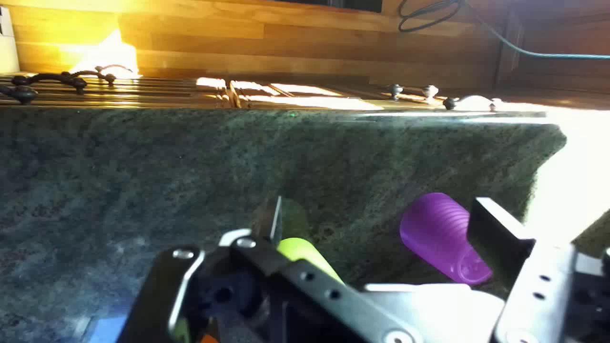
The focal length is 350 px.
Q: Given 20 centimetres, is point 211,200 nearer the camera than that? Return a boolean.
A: false
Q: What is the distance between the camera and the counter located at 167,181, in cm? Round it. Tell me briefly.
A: In camera coordinates, the counter located at 167,181 has a depth of 32 centimetres.
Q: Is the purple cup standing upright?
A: No, the purple cup is lying on its side.
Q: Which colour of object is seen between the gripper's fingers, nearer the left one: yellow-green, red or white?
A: Yellow-green
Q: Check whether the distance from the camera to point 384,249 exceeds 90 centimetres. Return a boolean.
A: false
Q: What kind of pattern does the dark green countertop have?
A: Mottled, stone-like
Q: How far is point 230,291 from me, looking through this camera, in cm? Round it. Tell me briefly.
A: The distance from the camera to point 230,291 is 12 centimetres.
